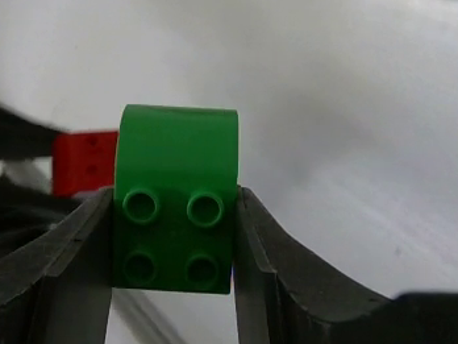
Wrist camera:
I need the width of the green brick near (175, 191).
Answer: around 30 millimeters
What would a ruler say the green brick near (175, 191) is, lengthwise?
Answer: around 47 millimeters
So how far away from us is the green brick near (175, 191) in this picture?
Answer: around 131 millimeters
